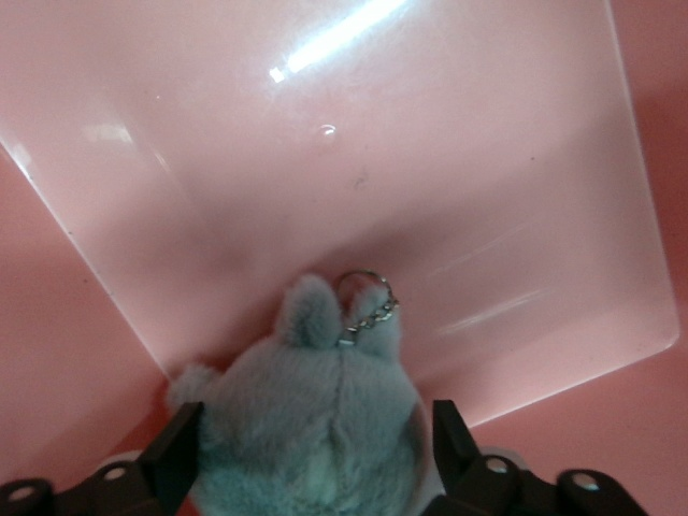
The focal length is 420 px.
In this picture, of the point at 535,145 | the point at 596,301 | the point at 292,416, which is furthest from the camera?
the point at 596,301

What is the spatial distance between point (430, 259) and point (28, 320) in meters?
0.148

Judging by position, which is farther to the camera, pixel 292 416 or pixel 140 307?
pixel 140 307

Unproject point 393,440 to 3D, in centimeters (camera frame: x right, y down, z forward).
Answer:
(1.6, 6.1, 13.9)

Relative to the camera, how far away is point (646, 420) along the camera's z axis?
0.572ft

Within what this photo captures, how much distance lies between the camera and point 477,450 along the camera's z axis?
0.115 m

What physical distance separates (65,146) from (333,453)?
0.476 feet

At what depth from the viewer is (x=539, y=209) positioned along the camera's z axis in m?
0.168

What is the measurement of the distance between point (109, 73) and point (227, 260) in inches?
3.09

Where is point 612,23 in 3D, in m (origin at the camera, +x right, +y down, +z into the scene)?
(0.093, -0.083, 0.144)

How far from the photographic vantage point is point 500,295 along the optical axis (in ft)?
0.590

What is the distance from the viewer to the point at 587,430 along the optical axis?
181 mm

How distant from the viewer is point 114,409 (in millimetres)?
159

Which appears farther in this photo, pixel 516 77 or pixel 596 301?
pixel 596 301

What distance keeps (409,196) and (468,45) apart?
2.26 inches

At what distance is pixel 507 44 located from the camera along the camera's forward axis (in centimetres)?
14.8

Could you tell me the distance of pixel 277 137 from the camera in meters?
0.155
